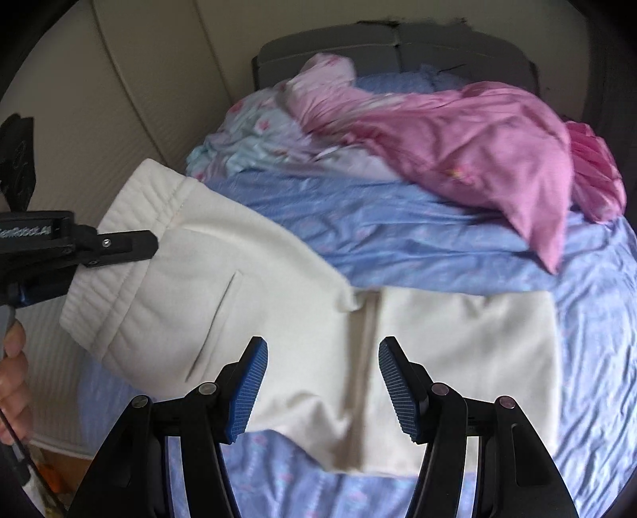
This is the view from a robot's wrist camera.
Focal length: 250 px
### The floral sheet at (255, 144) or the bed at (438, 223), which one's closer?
the bed

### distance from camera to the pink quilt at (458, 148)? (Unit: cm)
36.0 centimeters

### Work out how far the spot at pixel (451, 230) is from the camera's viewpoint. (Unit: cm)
36.2 centimeters

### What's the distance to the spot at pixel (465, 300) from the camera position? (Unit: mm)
289 millimeters

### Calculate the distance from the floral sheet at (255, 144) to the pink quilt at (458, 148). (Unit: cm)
55.4 centimeters

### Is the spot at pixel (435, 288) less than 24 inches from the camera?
yes

